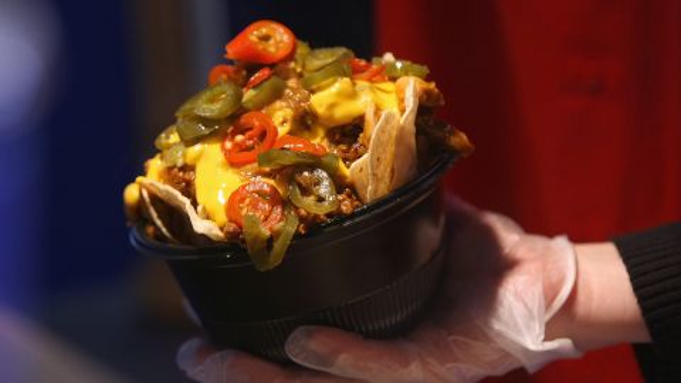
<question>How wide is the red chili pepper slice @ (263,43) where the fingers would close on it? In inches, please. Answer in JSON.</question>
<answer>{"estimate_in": 0.8}</answer>
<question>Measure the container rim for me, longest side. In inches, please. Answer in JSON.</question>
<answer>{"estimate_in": 5.9}</answer>
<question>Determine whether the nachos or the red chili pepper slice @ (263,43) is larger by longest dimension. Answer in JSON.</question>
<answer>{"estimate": "nachos"}</answer>
